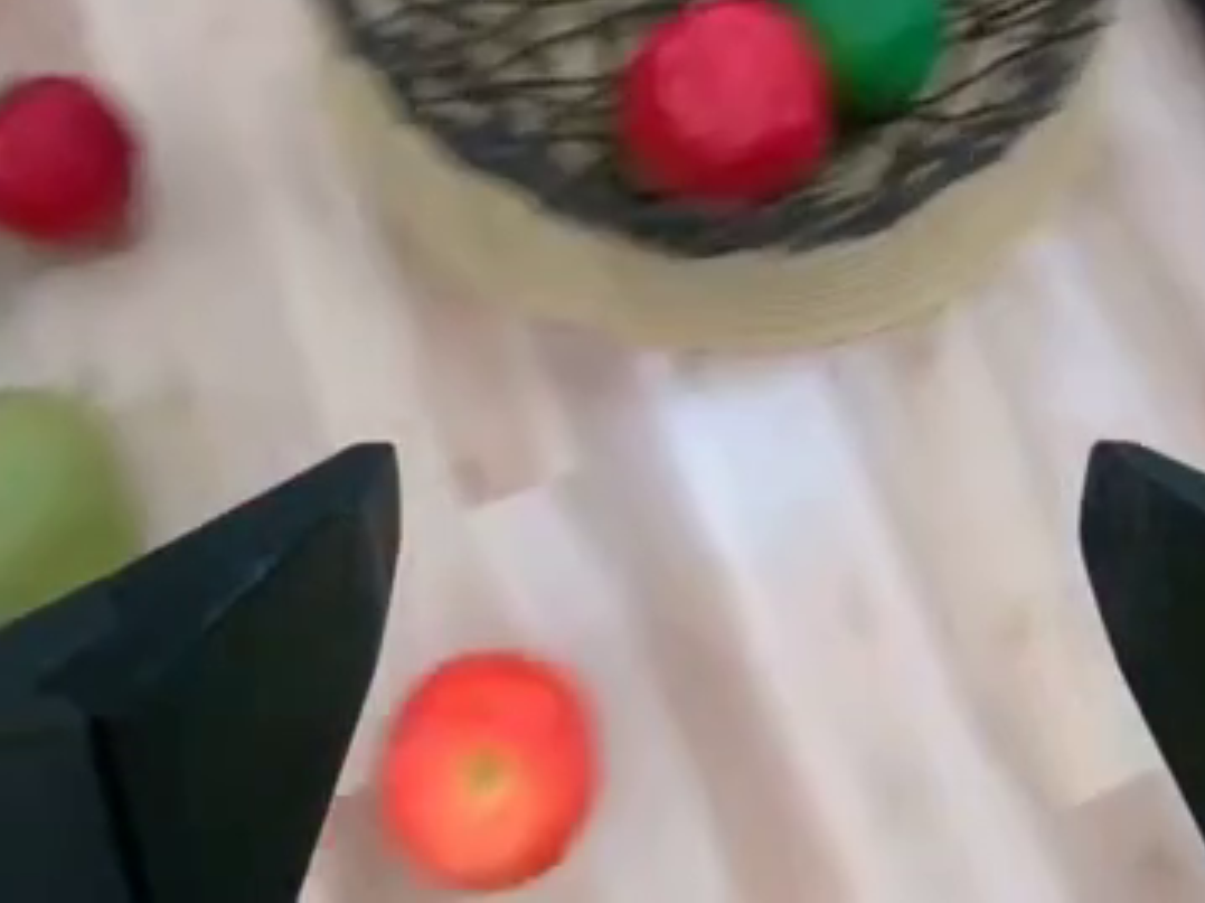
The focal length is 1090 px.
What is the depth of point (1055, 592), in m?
0.438
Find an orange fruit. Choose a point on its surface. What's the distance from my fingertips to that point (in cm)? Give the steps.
Where the fingertips would meet: at (751, 493), depth ≈ 10.9 cm
Orange fruit: at (488, 767), depth ≈ 33.7 cm
Ahead = object depth − fingertip depth = 33.7 − 10.9 = 22.8 cm
Right of the fingertips ≈ -5.9 cm
Down from the fingertips ≈ 12.4 cm
Total distance = √(ahead² + right² + down²) = √(22.8² + (-5.9)² + 12.4²) = 26.6 cm
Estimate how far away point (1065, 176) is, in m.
0.497
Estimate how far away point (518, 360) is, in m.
0.445
